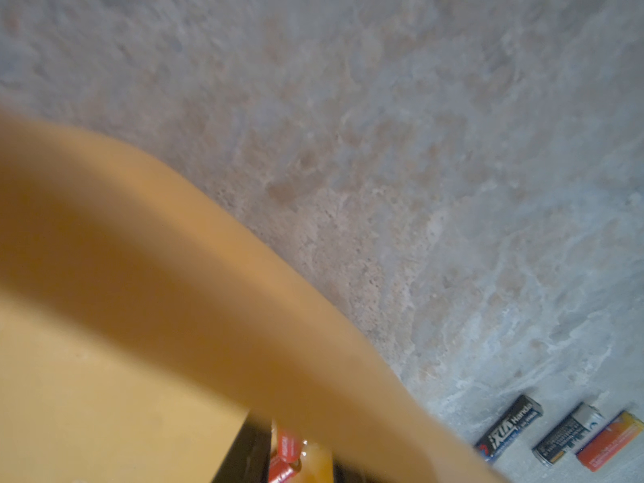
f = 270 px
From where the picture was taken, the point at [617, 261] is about 5.1 in away.
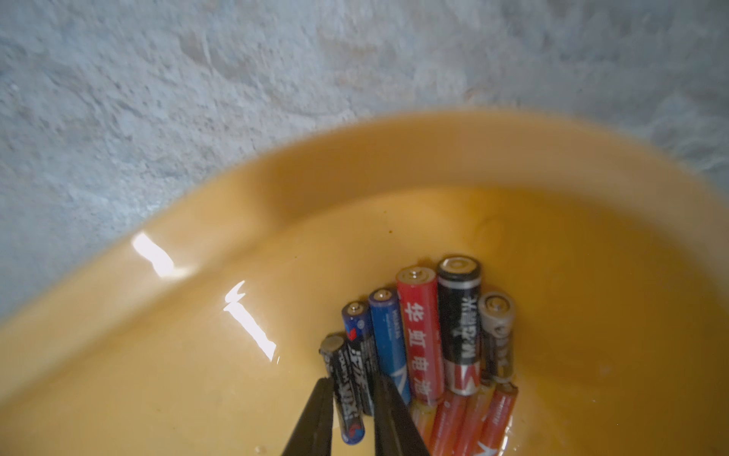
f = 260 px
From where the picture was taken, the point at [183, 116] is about 3.2 in away.
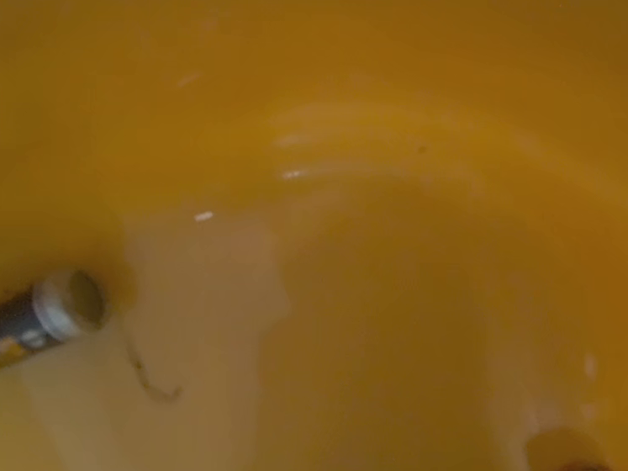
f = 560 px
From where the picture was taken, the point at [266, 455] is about 3.3 in away.
